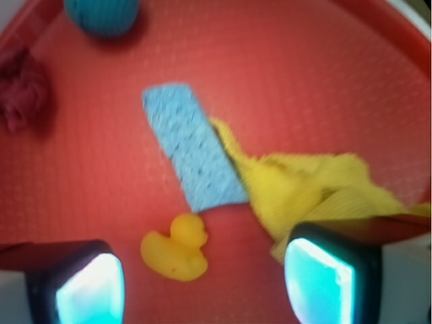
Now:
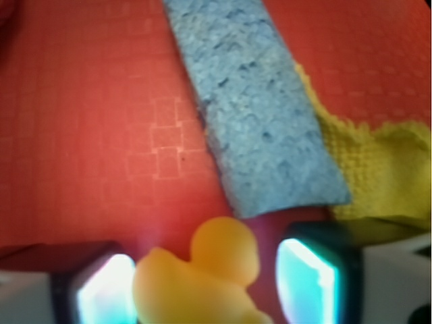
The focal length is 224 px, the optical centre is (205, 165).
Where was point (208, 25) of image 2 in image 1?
[166, 119]
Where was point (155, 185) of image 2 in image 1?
[152, 198]
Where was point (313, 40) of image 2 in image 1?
[239, 99]
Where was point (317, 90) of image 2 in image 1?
[242, 131]
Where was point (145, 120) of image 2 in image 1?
[142, 162]
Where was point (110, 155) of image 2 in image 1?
[125, 184]
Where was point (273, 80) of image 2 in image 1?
[201, 144]
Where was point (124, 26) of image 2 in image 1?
[123, 105]
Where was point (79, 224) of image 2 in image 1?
[112, 224]
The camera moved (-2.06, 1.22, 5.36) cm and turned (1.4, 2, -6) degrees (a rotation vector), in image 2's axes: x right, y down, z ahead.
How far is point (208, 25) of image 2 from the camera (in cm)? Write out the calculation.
Match in image 1: (166, 119)
Lens distortion: too large to triangulate
Depth by eye ≈ 5.2 cm
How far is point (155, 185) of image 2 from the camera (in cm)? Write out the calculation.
Match in image 1: (152, 198)
Lens distortion: small
With the camera's turn undone = (152, 198) rotated by (-1.4, -2, 6) degrees = (140, 198)
Disparity in x = 140 - 155 = -15 px
Pixels from centre = 140 - 205 = -65 px
Depth = (focal length · move right - pixels from centre · move ahead) / disparity = (224 · (-2.06) - (-65) · 5.36) / (-15) = (-461.44 - (-348.4)) / (-15) = -113.04 / (-15) = 7.5 cm
